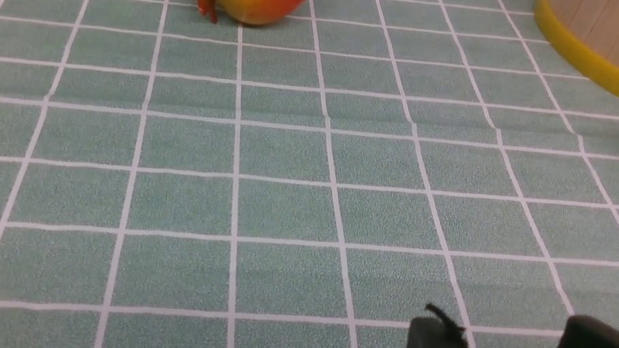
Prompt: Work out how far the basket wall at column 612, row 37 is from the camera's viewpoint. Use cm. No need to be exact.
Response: Approximately 40 cm.

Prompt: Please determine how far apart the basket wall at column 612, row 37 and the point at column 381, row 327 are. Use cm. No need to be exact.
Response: Approximately 26 cm.

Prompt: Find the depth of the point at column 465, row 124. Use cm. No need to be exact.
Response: Approximately 36 cm.

